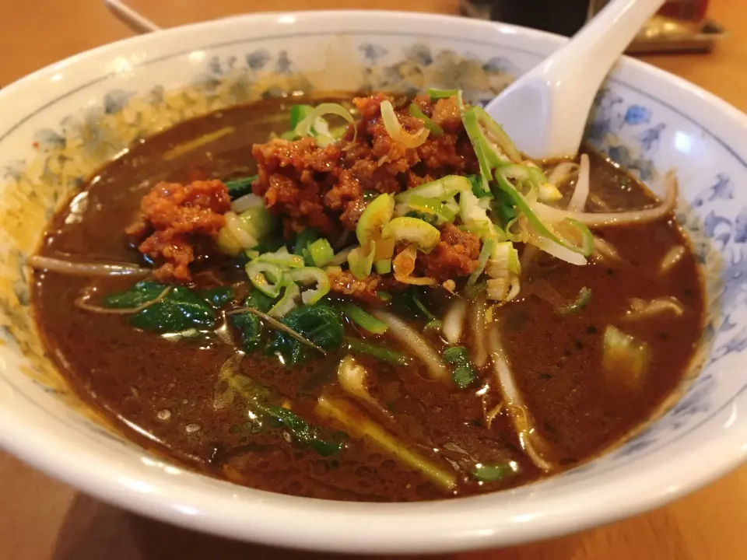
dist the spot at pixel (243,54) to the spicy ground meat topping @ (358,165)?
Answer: ~10.1 centimeters
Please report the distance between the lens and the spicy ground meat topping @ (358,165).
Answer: ~28.0 centimeters
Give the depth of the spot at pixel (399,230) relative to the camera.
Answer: ~26.9 centimeters
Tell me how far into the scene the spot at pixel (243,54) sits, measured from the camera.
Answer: ~35.6 centimeters
